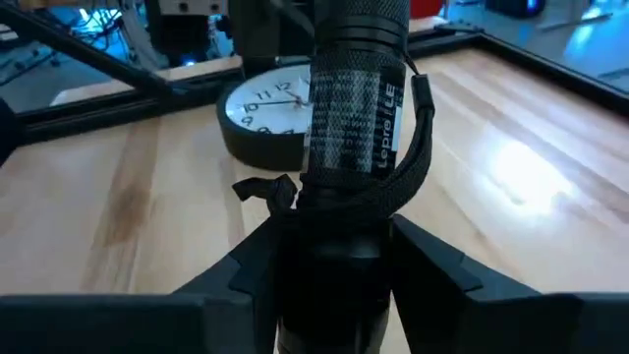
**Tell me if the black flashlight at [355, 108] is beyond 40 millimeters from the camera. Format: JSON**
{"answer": true}

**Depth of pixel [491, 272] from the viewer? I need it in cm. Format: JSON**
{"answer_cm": 6.7}

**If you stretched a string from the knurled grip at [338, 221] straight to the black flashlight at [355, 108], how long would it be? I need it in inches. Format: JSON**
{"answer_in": 1.2}

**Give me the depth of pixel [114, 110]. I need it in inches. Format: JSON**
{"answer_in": 17.7}

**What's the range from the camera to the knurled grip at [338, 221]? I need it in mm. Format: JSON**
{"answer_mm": 82}

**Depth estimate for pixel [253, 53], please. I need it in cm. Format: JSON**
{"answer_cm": 22.6}

